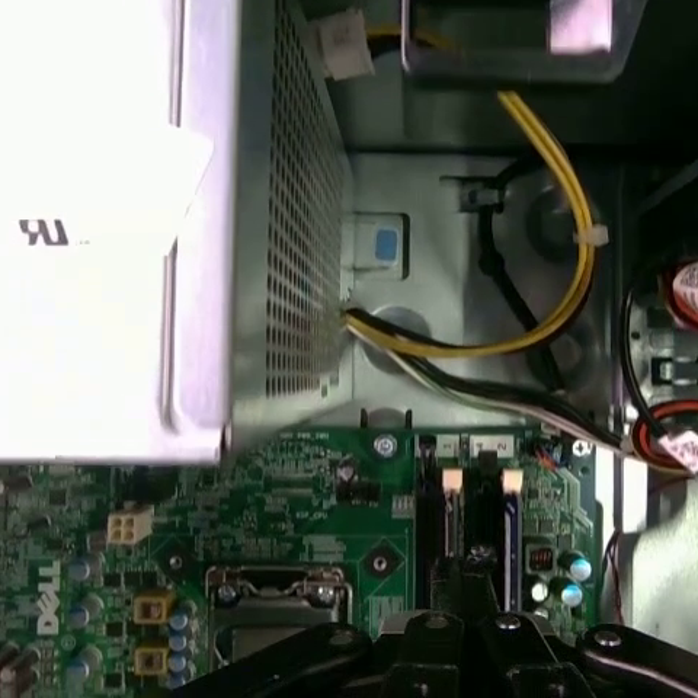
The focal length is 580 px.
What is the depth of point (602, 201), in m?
0.226
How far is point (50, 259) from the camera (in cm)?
7.3
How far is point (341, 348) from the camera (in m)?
0.193
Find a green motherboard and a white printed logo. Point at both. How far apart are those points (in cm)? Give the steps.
Green motherboard: at (122, 580), depth ≈ 21.0 cm
White printed logo: at (47, 624), depth ≈ 20.9 cm
Gap across the image ≈ 3.2 cm
Depth gap = 21.0 - 20.9 = 0.1 cm
Total distance = sqrt(gap across the image^2 + depth gap^2) = sqrt(3.2^2 + 0.1^2) = 3.2 cm
